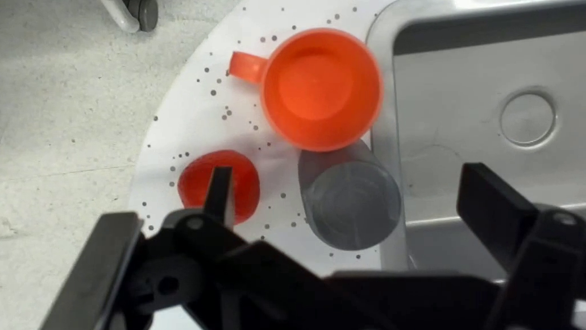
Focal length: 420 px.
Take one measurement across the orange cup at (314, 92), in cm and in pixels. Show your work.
Actual size ≈ 5.7 cm
Endpoints: (262, 108), (380, 72)
Apparent size = √((380 − 262)² + (108 − 72)²) = 123 px
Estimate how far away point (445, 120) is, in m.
0.302
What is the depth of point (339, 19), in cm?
22.7
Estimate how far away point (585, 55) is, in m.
0.291
